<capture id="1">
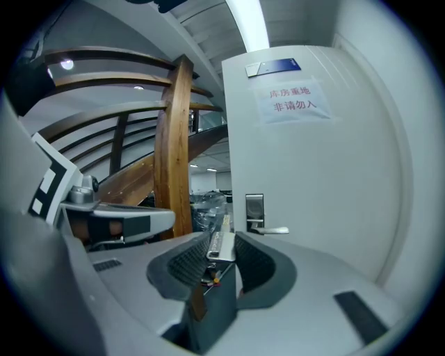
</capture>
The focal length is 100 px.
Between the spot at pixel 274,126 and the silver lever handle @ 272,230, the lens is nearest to the silver lever handle @ 272,230.
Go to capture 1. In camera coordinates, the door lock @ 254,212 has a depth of 38.7 cm.
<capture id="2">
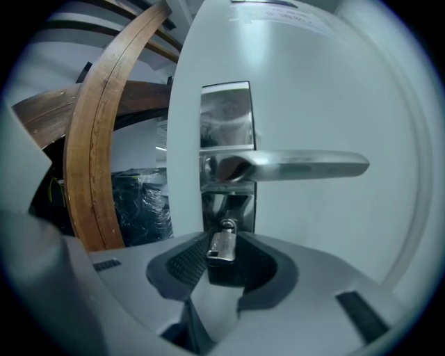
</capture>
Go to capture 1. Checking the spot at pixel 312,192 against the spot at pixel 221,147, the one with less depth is the spot at pixel 312,192.
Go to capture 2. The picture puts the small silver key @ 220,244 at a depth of 9.9 cm.
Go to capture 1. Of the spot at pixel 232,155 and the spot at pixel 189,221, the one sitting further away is the spot at pixel 189,221.
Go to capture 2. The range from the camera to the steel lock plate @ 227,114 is 10.5 cm.
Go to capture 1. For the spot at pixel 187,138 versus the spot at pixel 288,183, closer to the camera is the spot at pixel 288,183.
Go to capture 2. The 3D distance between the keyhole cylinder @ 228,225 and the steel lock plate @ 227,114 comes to 12.3 cm.
